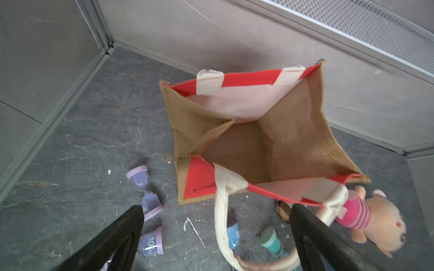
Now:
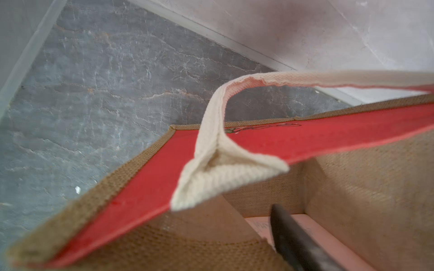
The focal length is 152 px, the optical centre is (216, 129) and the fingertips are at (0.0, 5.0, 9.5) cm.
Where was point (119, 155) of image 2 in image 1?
[140, 147]
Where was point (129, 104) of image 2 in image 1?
[147, 114]
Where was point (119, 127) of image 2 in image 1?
[140, 129]
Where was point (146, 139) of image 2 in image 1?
[159, 136]
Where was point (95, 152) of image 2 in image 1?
[123, 145]
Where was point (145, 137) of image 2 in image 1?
[158, 134]
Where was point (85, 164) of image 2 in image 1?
[115, 154]
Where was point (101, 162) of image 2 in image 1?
[127, 152]
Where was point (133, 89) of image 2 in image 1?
[150, 105]
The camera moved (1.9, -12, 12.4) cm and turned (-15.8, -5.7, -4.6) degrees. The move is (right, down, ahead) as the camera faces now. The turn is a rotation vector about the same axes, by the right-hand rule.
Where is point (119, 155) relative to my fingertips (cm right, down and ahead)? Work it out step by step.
In image 1: (140, 147)
Lens distortion: small
Corrected for the turn = (140, 147) rotated by (15.8, 5.7, 4.6) degrees = (158, 100)
Parallax in y = 100 - 155 = -55 px
Pixels from centre = 100 - 129 = -29 px
Depth = (focal length * move down - pixels from centre * move ahead) / parallax = (152 * (-12) - (-29) * 12.4) / (-55) = (-1824 - (-359.6)) / (-55) = -1464.4 / (-55) = 26.6 cm
Right of the camera: about -17.1 cm
Down from the camera: about 4.1 cm
From the fingertips = (right, down, depth) - fingertips = (-17.1, 4.1, 26.6) - (0.0, 5.0, 9.5) = (-17.1, -0.9, 17.1) cm
Between the fingers? no
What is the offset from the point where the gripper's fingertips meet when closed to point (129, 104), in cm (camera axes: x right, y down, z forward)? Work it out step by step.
In image 1: (147, 114)
Lens distortion: small
Corrected for the turn = (147, 114) rotated by (15.8, 5.7, 4.6) degrees = (164, 66)
Parallax in y = 66 - 104 = -38 px
Pixels from centre = 66 - 129 = -63 px
Depth = (focal length * move down - pixels from centre * move ahead) / parallax = (152 * (-12) - (-63) * 12.4) / (-38) = (-1824 - (-781.2)) / (-38) = -1042.8 / (-38) = 27.4 cm
Right of the camera: about -15.7 cm
Down from the camera: about -4.2 cm
From the fingertips = (right, down, depth) - fingertips = (-15.7, -4.2, 27.4) - (0.0, 5.0, 9.5) = (-15.7, -9.2, 17.9) cm
Between the fingers? no
